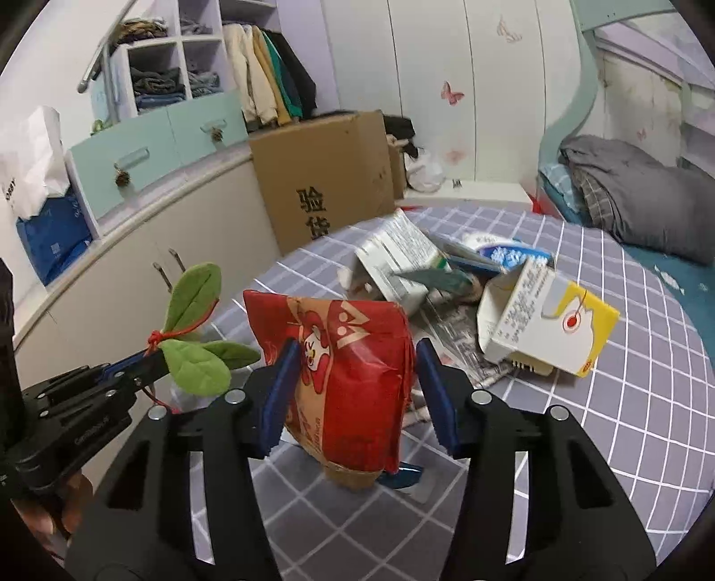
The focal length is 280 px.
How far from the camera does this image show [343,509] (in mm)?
118

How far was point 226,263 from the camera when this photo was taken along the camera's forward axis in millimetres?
918

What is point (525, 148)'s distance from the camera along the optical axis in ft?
3.838

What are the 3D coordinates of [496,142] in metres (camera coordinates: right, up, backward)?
(0.740, 0.724, -1.220)

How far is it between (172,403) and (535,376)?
303mm

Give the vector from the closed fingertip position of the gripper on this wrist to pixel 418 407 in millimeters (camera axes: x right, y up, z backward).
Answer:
(38, -47, -32)

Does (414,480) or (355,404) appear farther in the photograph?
(414,480)

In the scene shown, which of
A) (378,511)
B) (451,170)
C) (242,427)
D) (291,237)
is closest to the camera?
(242,427)

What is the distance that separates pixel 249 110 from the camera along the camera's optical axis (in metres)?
0.940

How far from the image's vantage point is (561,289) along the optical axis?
138mm

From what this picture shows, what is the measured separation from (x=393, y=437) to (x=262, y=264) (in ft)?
3.638

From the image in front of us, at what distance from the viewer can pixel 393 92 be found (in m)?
1.229

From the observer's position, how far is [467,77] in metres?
1.054

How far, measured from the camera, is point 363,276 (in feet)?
0.600

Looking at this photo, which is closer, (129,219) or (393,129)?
(129,219)

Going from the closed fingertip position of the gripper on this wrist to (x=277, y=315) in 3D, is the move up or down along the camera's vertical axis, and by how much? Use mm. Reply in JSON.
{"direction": "up", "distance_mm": 19}

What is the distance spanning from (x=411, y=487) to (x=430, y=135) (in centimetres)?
153.9

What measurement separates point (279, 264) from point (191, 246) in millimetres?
600

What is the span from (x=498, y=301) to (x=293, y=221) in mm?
1001

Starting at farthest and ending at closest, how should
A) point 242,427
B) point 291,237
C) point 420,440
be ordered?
point 291,237
point 420,440
point 242,427

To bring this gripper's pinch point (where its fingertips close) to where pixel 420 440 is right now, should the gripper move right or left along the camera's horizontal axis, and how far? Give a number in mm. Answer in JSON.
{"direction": "right", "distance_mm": 38}

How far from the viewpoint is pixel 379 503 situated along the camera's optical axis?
0.119 m

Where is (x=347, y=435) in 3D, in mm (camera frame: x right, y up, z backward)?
(-4, -58, -90)

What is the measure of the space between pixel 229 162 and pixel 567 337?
106.3cm

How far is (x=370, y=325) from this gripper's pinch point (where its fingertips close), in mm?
33

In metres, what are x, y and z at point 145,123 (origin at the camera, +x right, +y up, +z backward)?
(-0.672, 0.486, -0.565)
